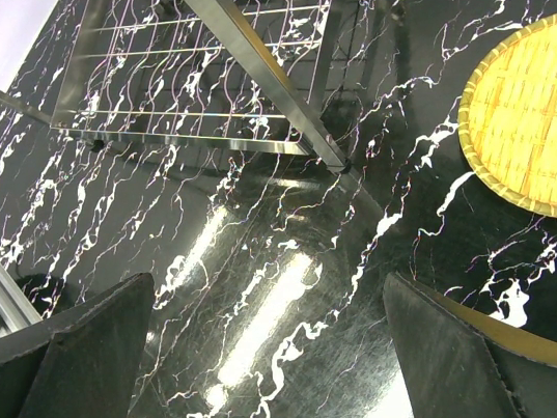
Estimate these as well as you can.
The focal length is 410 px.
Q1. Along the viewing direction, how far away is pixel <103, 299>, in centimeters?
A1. Approx. 11.3 centimeters.

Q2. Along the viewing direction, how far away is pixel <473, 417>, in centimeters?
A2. Approx. 8.4 centimeters.

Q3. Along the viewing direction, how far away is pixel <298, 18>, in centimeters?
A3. Approx. 49.4 centimeters.

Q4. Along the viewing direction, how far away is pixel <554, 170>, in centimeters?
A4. Approx. 32.9 centimeters.

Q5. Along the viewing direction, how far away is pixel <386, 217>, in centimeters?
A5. Approx. 39.1 centimeters.

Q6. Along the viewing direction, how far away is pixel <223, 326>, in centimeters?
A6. Approx. 43.5 centimeters.

